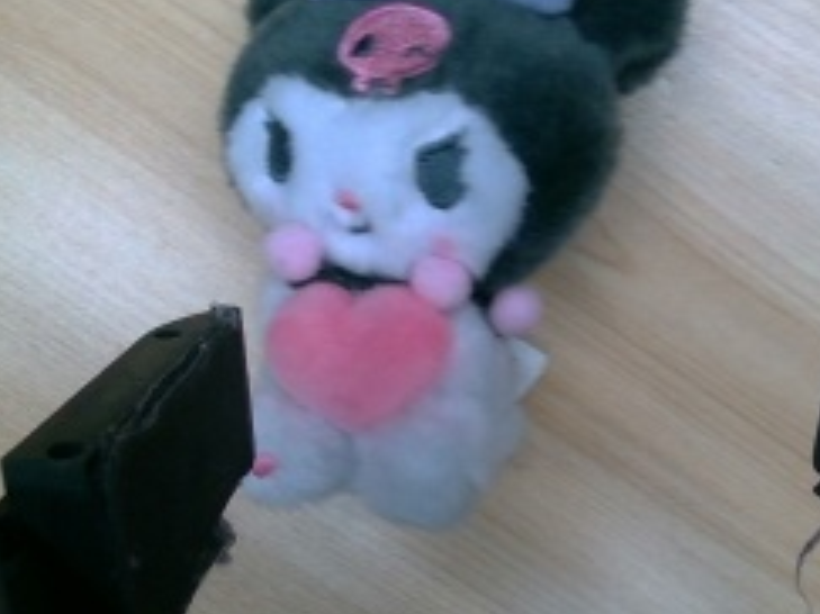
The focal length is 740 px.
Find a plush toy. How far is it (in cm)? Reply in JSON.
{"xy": [450, 45], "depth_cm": 11.6}
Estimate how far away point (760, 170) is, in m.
0.164
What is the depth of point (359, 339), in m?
0.121
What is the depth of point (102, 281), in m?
0.170
